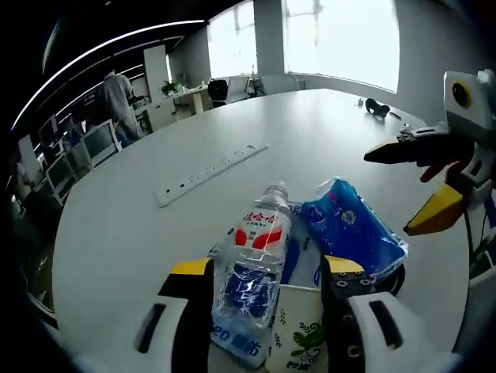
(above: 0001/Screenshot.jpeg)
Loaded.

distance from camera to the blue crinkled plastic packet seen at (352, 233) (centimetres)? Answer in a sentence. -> Judging by eye, the blue crinkled plastic packet seen at (352, 233) is 16.0 cm from the camera.
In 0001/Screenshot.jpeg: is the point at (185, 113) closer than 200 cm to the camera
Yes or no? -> no
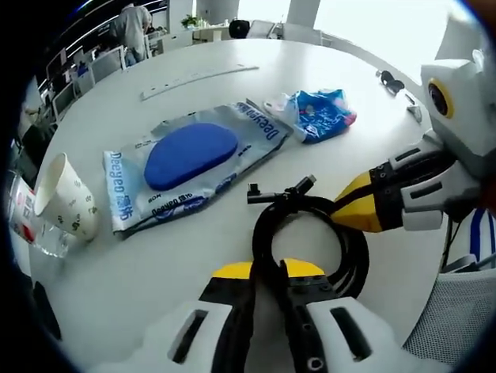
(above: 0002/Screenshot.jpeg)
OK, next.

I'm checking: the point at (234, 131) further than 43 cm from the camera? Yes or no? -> no
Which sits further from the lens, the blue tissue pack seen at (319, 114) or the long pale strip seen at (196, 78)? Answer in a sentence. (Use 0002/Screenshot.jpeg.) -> Of the long pale strip seen at (196, 78) and the blue tissue pack seen at (319, 114), the one farther from the camera is the long pale strip.
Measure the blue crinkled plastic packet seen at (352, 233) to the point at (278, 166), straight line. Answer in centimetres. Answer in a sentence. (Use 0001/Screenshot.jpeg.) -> The point at (278, 166) lies at a distance from the blue crinkled plastic packet seen at (352, 233) of about 21.7 cm.
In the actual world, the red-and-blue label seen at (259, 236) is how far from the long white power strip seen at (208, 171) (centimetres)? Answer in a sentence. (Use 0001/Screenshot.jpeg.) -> Taking depth into account, the red-and-blue label seen at (259, 236) and the long white power strip seen at (208, 171) are 24.7 cm apart.
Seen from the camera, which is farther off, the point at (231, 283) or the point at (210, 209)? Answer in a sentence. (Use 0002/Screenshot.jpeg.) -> Between the point at (231, 283) and the point at (210, 209), the greater distance from the camera belongs to the point at (210, 209).
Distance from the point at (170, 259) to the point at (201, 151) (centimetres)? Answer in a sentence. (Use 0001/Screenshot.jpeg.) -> The point at (201, 151) and the point at (170, 259) are 31.0 cm apart.
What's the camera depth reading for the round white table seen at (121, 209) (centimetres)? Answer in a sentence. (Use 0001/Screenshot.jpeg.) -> The distance between the lens and the round white table seen at (121, 209) is 29.6 cm.
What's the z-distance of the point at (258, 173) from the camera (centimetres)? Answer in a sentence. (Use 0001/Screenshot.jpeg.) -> The depth of the point at (258, 173) is 33.3 cm.
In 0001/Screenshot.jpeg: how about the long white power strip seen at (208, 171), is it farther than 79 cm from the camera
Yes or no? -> no
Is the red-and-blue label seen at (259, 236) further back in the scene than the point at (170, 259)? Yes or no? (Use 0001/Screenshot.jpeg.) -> no
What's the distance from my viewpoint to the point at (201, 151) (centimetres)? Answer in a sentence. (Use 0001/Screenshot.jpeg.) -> Relative to the camera, the point at (201, 151) sits at a depth of 44.1 cm.
